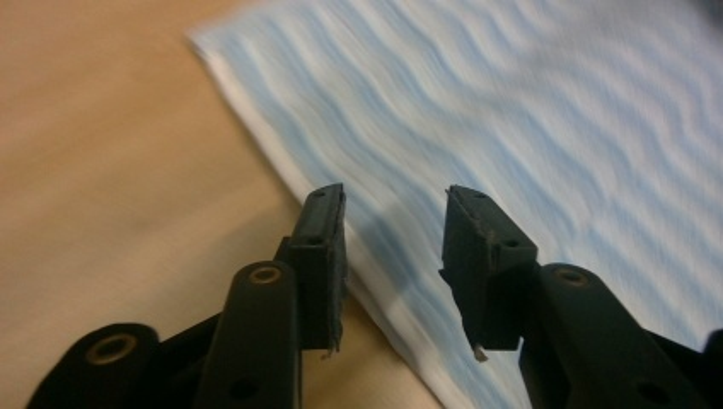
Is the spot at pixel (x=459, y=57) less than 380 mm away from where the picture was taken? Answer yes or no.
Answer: Yes
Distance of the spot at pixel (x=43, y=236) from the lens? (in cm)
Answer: 12.3
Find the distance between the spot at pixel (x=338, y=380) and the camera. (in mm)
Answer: 122
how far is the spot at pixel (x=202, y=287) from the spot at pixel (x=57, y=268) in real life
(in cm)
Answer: 4.7
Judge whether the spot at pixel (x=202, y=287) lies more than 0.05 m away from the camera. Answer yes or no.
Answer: Yes
